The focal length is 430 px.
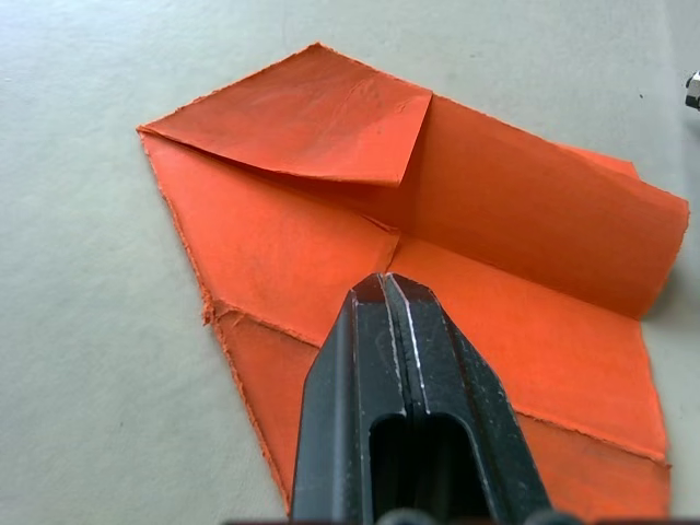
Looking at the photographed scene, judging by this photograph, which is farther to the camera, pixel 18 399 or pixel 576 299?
pixel 576 299

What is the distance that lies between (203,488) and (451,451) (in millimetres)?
49

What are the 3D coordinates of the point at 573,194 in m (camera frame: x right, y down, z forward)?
(0.058, -0.018, 0.112)

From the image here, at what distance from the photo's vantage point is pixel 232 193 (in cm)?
11.3

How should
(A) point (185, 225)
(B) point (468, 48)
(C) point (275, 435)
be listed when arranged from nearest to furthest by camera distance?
(C) point (275, 435) → (A) point (185, 225) → (B) point (468, 48)

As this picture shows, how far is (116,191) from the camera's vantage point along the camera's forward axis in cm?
11.0

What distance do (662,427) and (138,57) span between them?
0.179 m

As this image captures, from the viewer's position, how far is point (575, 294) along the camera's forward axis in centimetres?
11.3

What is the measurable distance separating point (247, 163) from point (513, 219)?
7.3 centimetres

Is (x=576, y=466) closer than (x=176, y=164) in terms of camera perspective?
Yes

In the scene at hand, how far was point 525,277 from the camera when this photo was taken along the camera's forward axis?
0.378 ft

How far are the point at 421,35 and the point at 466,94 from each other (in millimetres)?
34

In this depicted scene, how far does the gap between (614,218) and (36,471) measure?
140mm

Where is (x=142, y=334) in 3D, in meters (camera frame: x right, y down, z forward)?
(-0.045, 0.016, 0.093)

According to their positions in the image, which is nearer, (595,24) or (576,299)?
(576,299)

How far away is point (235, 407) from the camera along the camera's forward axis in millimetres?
87

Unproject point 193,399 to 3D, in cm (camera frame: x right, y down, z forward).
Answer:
(-3.2, 2.8, 8.7)

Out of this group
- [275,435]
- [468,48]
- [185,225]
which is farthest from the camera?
[468,48]

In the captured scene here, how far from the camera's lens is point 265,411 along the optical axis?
86mm

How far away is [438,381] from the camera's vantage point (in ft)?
0.202

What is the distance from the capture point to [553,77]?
0.527ft

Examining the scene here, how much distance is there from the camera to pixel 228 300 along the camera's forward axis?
0.097m

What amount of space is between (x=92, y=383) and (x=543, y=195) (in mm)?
115
